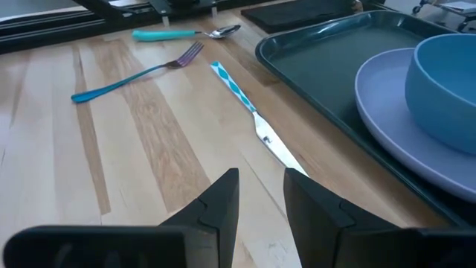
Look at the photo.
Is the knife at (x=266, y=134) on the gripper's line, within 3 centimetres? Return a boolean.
false
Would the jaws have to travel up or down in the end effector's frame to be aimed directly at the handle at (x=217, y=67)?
In gripper coordinates, the vertical direction toward the handle at (x=217, y=67) is up.
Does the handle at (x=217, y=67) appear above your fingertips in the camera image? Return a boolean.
True.
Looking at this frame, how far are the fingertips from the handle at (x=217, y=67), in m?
0.274 metres away.
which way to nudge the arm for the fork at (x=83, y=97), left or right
The answer is left.
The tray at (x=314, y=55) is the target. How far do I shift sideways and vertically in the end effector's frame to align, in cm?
Aligning the claw with the tray at (x=314, y=55) in the gripper frame takes 11.2 centimetres to the right and 4.1 centimetres up.
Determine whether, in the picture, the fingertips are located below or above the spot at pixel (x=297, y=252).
The fingertips appear above the spot at pixel (x=297, y=252) in the picture.
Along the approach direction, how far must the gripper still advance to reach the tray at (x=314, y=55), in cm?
Looks like 31.6 centimetres.
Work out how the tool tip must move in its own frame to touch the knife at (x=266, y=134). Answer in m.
Using the gripper's own axes, the move from the fingertips to the knife at (x=266, y=134) is 0.020 metres to the right, 0.038 metres down and 0.160 metres forward.
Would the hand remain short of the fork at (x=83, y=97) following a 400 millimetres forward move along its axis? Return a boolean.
false
